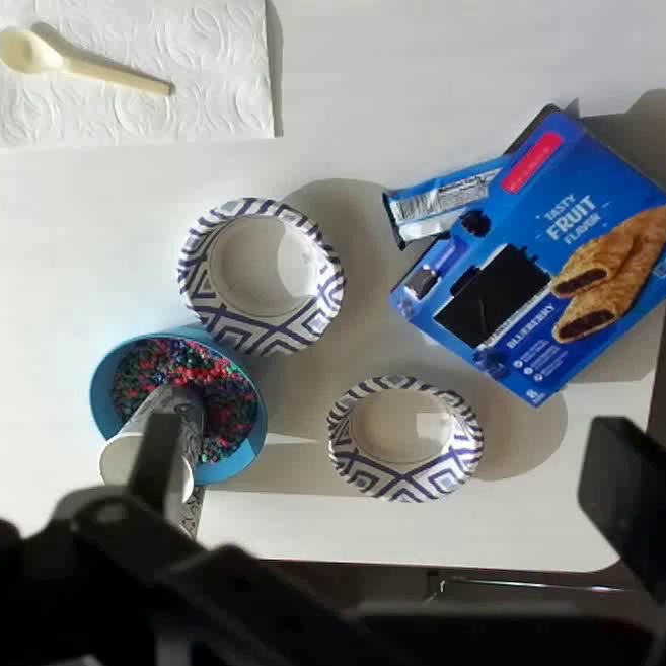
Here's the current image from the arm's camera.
(1) Quick one: the bar or the desk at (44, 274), which is farther out from the camera?
Solution: The desk
(2) How broad is the blue box in centimetres? Round it.
Solution: 19 cm
(3) Give the 3D distance separating the desk and the blue box at (550, 259). Use centimetres. Round it.
Solution: 46 cm
